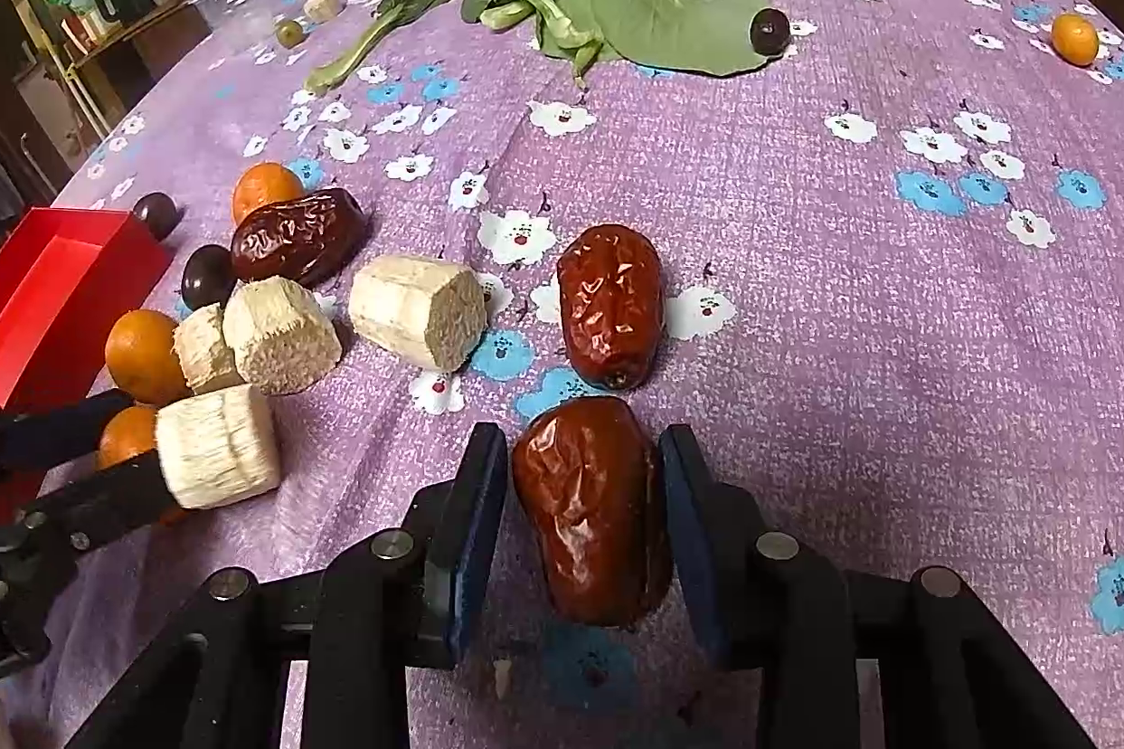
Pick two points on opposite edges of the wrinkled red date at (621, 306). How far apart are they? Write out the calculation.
Real span: about 2.5 cm
Opposite edges: (562, 312), (662, 302)
Apparent span = sqrt((662 - 562)^2 + (312 - 302)^2) = 100 px
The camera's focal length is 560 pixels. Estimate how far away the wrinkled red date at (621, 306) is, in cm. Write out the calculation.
Depth = focal length * real span / apparent span = 560 * 2.5 / 100 = 14.0 cm
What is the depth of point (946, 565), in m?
0.095
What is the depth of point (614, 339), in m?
0.129
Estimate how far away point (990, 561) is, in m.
0.092
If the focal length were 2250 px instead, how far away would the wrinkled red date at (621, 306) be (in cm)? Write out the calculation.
Depth = focal length * real span / apparent span = 2250 * 2.5 / 100 = 56.2 cm
